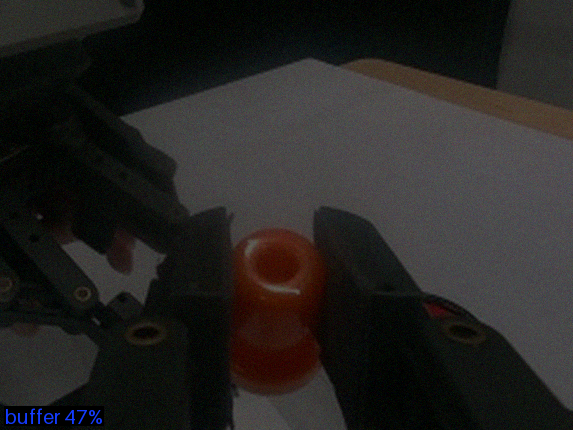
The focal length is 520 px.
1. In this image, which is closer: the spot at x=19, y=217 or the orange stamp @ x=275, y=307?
It looks like the orange stamp @ x=275, y=307 is nearer.
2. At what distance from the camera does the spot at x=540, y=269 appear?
Depth: 301 millimetres.
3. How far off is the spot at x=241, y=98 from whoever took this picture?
Roughly 549 millimetres.
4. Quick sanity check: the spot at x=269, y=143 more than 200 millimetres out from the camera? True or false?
True.
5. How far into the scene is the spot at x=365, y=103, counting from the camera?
Approximately 520 millimetres.
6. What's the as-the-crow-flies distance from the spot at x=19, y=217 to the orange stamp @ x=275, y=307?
approx 98 millimetres
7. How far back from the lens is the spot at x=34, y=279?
146 millimetres from the camera.
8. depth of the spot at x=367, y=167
Roughly 412 millimetres from the viewpoint.
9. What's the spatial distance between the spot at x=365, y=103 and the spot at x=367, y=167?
Straight line: 131 millimetres.
